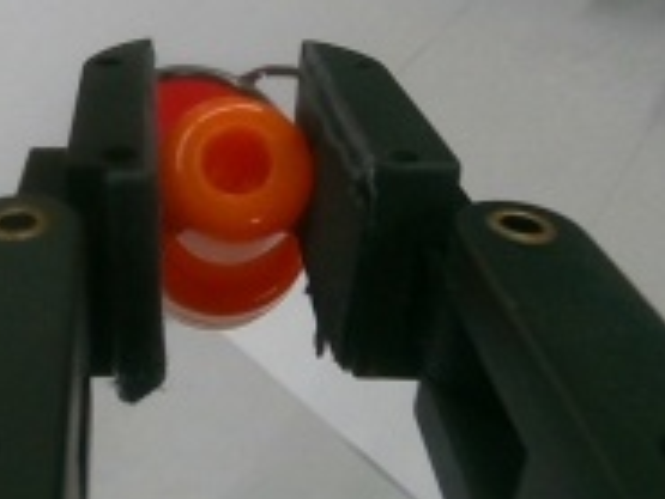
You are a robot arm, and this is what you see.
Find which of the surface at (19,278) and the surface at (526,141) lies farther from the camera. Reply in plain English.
Out of the surface at (19,278) and the surface at (526,141), the one further from the camera is the surface at (526,141).
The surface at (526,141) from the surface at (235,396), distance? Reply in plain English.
The estimated distance from the surface at (235,396) to the surface at (526,141) is 163 millimetres.
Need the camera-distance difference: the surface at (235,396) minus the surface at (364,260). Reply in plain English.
The depth gap between the surface at (364,260) and the farther surface at (235,396) is 137 millimetres.
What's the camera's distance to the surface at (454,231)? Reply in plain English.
In camera coordinates, the surface at (454,231) has a depth of 83 millimetres.
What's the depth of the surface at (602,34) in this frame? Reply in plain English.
The camera sees the surface at (602,34) at a depth of 379 millimetres.
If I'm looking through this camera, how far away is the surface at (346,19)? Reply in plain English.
From where the picture was taken, the surface at (346,19) is about 341 millimetres away.
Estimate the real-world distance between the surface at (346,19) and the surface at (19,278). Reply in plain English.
Taking depth into account, the surface at (346,19) and the surface at (19,278) are 296 millimetres apart.
